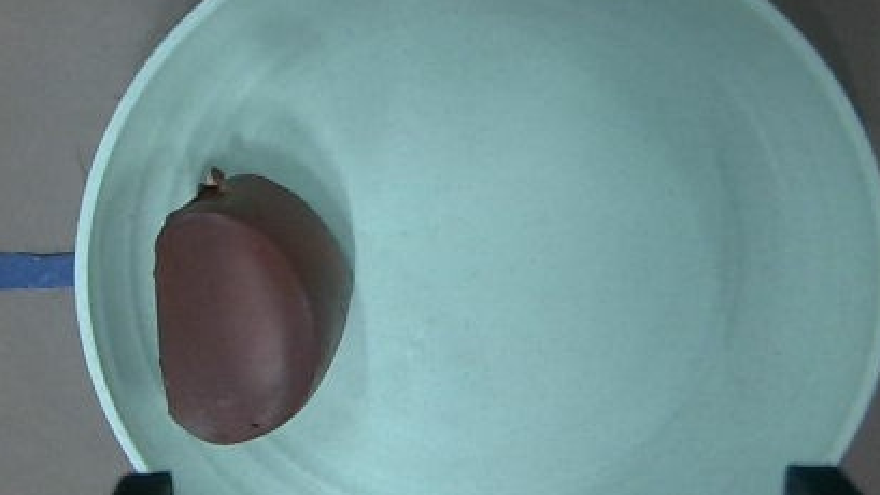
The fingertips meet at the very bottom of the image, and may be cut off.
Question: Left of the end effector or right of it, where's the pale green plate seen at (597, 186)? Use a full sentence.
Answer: With the gripper as reference, the pale green plate sits to the right.

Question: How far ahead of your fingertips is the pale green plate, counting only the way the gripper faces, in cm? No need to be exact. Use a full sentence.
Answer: The forward offset of the pale green plate from the gripper's fingertips along the tool axis is 10cm.

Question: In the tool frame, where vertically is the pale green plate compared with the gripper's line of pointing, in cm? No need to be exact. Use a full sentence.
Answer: The end-effector-frame vertical offset from the gripper line to the pale green plate comes out to 3cm up.

